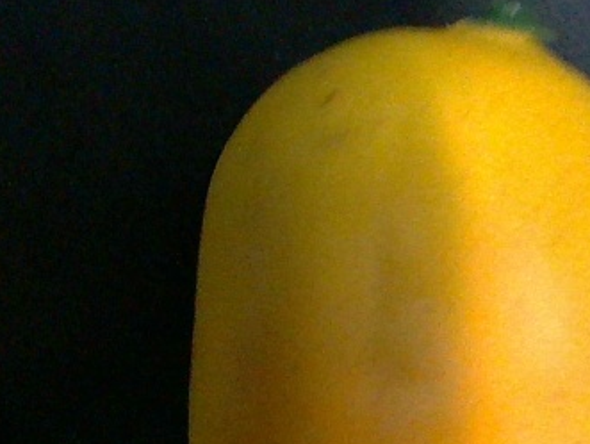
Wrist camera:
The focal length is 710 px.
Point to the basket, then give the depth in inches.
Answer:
No basket in view, so I can't say.
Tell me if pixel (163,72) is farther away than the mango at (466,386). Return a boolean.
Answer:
true
